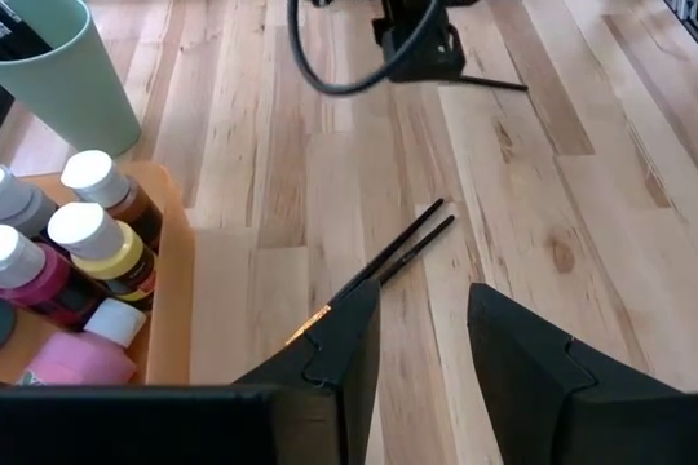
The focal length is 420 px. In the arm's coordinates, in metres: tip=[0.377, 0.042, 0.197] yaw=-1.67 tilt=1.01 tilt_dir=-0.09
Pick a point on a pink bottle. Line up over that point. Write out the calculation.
Pink bottle: pixel (80, 359)
Where the gripper would land: (409, 451)
Offset right in the image ≈ -0.182 m
Offset up in the image ≈ 0.034 m
Image right, in the arm's axes = (cos(yaw), sin(yaw)) = (cos(-1.67), sin(-1.67)) = (-0.099, -0.995)
Image up, in the arm's axes = (-sin(yaw), cos(yaw)) = (0.995, -0.099)
Move = offset right × image right + offset up × image up = -0.182 × (-0.099, -0.995) + 0.034 × (0.995, -0.099) = (0.052, 0.178) m
Target = tip + move = (0.377, 0.042) + (0.052, 0.178) = (0.429, 0.220) m
Length of the move = √(0.052² + 0.178²) = 0.185 m
Lined up to begin with (within 0.02 m)? 0.185 ≥ 0.02, so no
